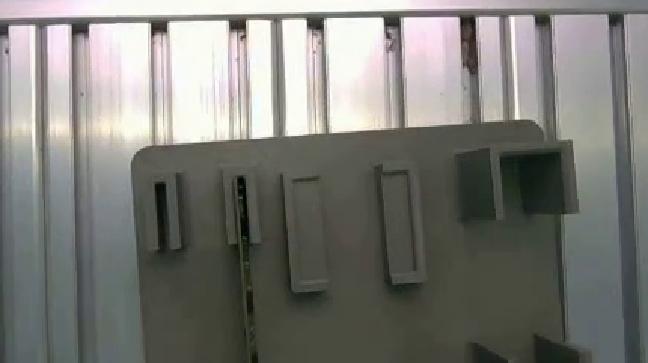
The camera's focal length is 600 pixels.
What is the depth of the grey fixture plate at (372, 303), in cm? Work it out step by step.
Real size: about 20.7 cm
Edges: (145, 348), (562, 314)
Size in the image = sqrt((562 - 145)^2 + (348 - 314)^2) = 418 px
Depth = focal length * real size / size in the image = 600 * 20.7 / 418 = 29.7 cm
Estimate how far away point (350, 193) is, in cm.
29.2
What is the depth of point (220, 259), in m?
0.290
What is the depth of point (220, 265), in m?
0.290
